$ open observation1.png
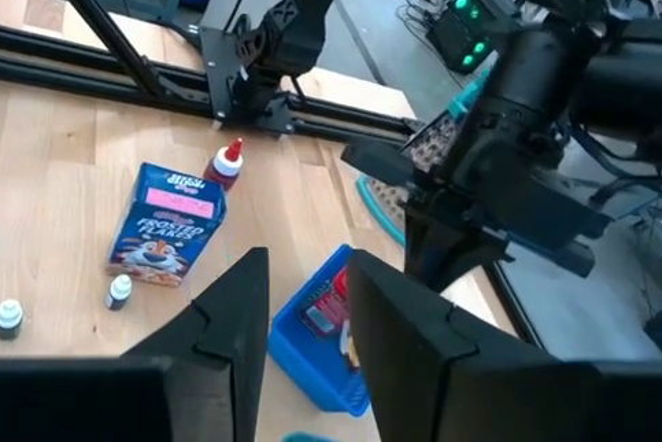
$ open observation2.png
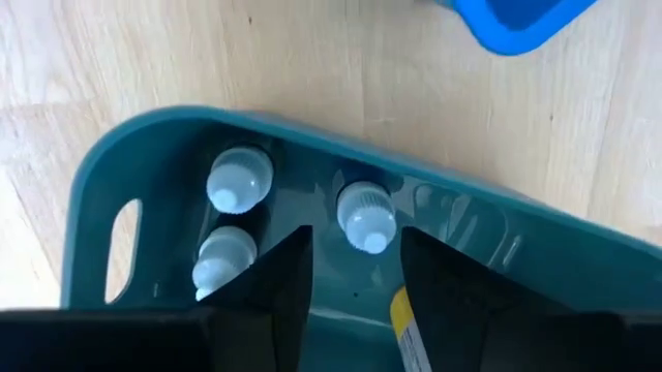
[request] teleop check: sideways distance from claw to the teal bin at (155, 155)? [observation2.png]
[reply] 0.056 m left, approximately.
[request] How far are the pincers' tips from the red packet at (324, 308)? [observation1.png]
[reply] 0.362 m.
